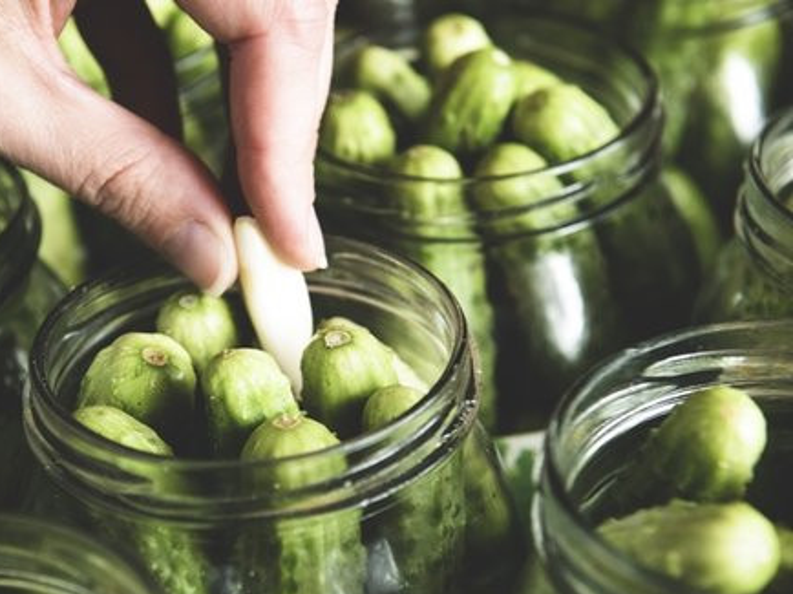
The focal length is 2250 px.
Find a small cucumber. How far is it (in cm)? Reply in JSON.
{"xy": [700, 545], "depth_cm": 39.8}
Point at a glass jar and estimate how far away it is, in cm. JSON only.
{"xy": [547, 243], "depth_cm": 52.8}
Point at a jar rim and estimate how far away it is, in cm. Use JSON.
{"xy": [304, 496], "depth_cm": 42.6}
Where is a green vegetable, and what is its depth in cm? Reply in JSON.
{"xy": [165, 545], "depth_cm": 43.8}
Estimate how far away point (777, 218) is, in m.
0.483
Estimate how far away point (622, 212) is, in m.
0.539
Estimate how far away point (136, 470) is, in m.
0.429
